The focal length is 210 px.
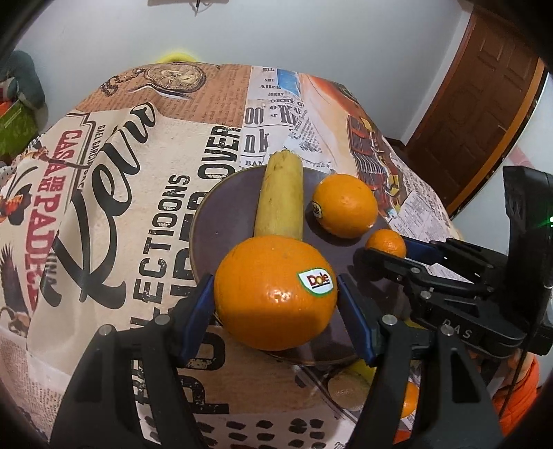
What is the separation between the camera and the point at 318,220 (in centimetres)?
18.4

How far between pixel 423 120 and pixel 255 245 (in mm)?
2259

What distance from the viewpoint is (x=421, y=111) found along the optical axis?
4.974ft

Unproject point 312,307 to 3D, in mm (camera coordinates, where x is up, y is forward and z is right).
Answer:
(-40, 95, 17)

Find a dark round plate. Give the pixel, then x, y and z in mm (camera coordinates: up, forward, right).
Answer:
(221, 221), at (1, 166, -44)

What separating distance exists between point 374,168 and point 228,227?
247mm

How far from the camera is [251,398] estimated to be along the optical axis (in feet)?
0.335

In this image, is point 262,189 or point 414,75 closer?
point 262,189

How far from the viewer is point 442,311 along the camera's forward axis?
77mm

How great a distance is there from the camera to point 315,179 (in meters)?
0.223

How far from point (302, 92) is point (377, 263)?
38.5 cm

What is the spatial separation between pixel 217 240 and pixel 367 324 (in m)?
0.119

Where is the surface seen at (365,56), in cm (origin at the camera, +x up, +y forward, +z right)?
(114.7, 103.4, 61.2)

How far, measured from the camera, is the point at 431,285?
3.90 inches

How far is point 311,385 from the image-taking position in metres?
0.114

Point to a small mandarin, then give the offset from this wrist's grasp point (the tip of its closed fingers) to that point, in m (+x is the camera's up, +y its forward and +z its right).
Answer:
[386, 242], offset (0.019, 0.025, 0.089)

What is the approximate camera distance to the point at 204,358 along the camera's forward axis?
0.112 meters

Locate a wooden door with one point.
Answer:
(484, 103)

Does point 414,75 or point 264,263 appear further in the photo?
point 414,75

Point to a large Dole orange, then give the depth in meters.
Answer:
(273, 290), 0.094 meters

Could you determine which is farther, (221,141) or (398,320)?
(221,141)
